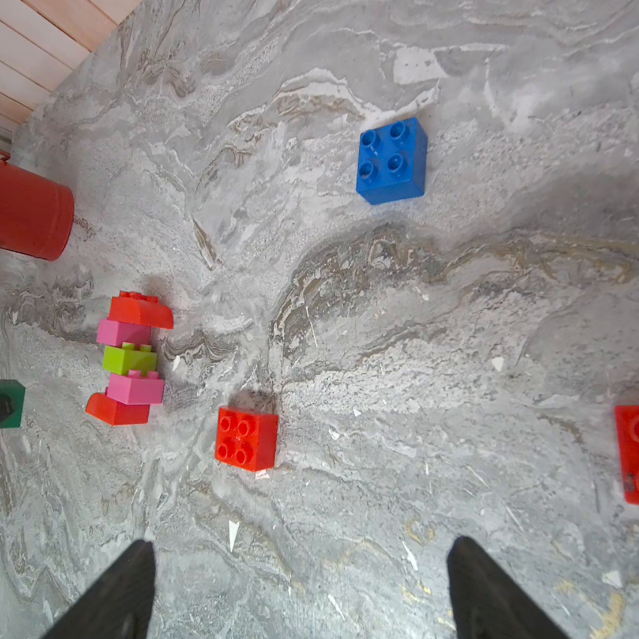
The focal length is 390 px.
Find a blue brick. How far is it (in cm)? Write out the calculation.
Pixel: (390, 157)
Edges: (359, 158), (425, 163)
Span in the image = sqrt((425 - 359)^2 + (163 - 158)^2) = 66 px
True span: about 3.6 cm
Depth = focal length * true span / span in the image = 390 * 3.6 / 66 = 21.3 cm
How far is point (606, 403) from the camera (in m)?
0.157
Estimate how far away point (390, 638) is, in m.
0.199
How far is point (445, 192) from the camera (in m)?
0.206
